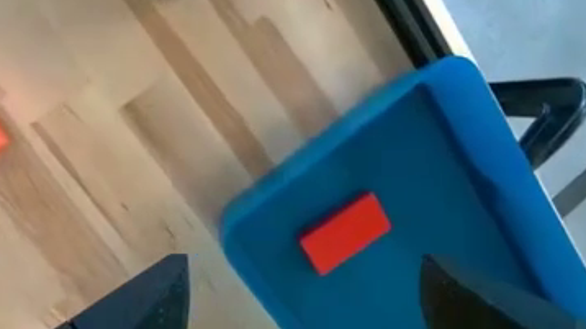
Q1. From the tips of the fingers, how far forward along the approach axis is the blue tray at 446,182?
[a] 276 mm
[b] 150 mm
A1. a

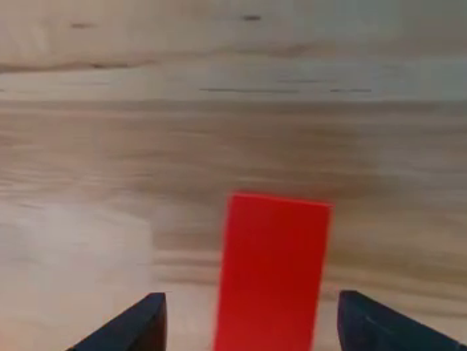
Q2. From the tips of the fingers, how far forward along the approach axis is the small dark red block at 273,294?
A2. 16 mm

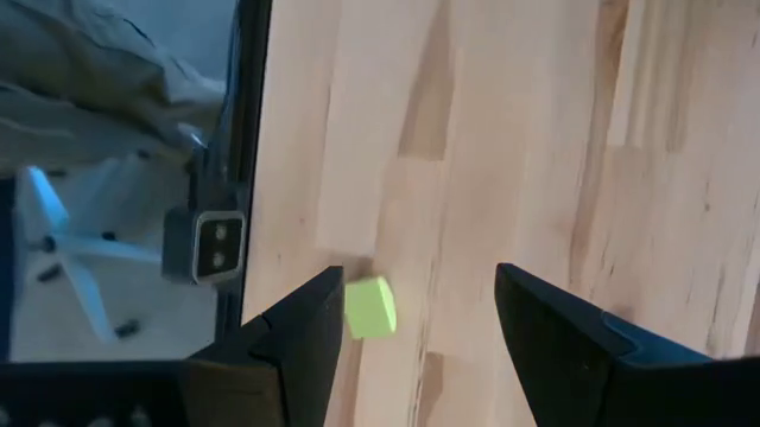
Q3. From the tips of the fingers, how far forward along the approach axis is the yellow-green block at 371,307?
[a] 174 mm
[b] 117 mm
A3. b

